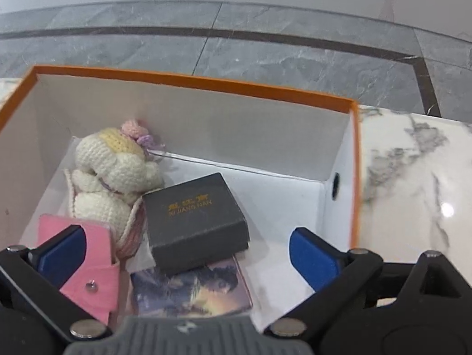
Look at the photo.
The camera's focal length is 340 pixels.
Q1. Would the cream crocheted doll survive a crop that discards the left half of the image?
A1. no

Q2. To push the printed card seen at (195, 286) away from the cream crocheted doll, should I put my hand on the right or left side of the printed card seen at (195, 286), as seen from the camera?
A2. left

